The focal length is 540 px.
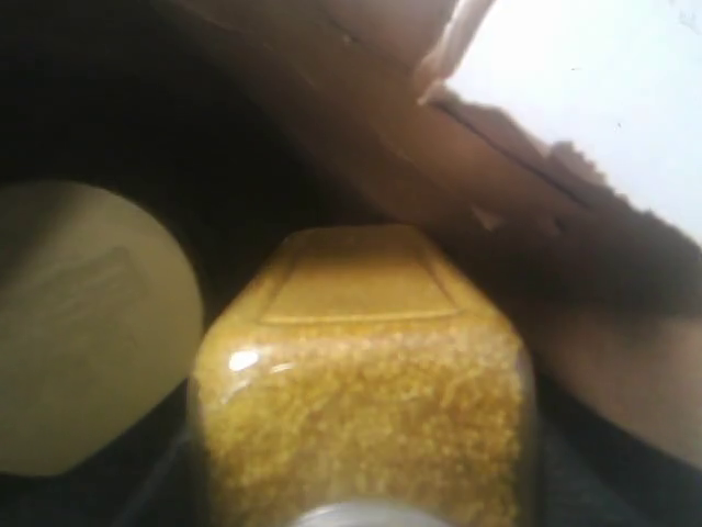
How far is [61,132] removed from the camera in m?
0.22

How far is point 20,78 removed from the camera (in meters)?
0.21

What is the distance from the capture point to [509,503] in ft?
0.20

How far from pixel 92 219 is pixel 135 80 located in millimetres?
65

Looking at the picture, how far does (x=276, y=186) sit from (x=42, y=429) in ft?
0.40

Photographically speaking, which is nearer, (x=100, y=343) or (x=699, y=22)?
(x=100, y=343)

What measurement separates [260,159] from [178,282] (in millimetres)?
74

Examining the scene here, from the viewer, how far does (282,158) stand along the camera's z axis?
0.23m

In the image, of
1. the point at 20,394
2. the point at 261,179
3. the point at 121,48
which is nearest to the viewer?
the point at 20,394

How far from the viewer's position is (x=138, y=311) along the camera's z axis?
17.4cm

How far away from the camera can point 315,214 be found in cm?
23.6

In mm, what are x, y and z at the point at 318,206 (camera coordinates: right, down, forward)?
(-14, -14, 236)

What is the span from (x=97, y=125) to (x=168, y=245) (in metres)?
0.08

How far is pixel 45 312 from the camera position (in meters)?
0.17

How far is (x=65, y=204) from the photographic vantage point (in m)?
0.17

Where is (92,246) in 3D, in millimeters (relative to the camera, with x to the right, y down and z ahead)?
(-82, 2, 174)

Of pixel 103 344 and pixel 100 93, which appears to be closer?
pixel 103 344

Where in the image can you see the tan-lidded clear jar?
(77, 318)
